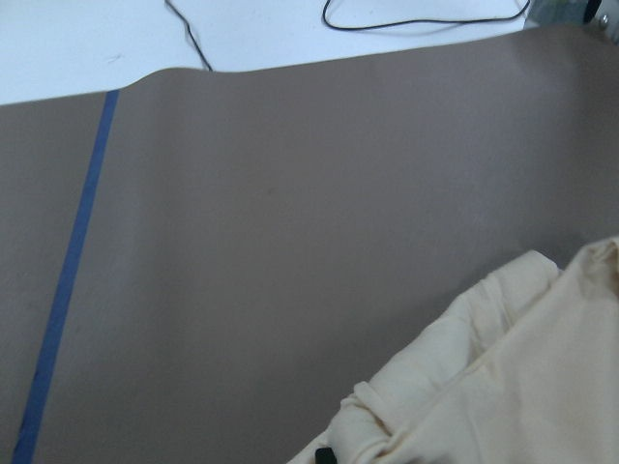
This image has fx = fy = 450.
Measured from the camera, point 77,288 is 0.259 m away.
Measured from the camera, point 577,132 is 0.286 m away.
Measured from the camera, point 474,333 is 0.209 m away.
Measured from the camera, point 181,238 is 0.271 m away.
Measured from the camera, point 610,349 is 0.201 m away.
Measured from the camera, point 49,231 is 0.283 m away.
